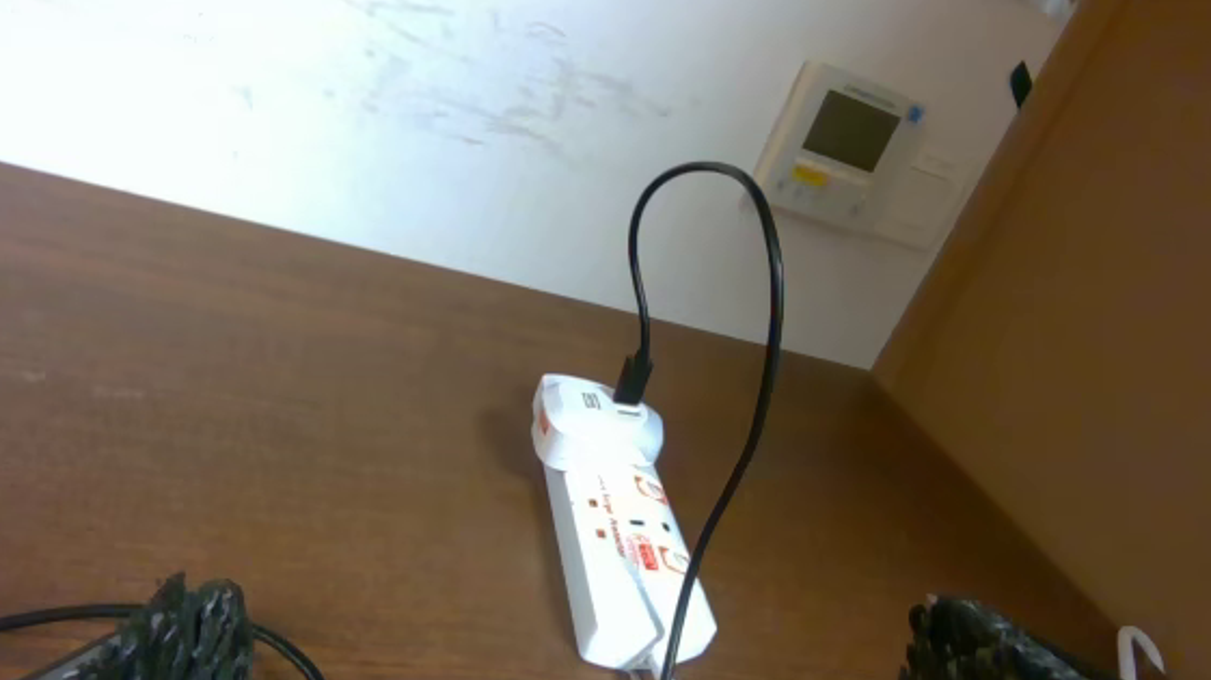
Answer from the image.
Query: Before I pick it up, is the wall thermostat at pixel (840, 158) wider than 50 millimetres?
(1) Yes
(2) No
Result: 1
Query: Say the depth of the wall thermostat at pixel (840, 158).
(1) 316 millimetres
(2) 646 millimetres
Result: 2
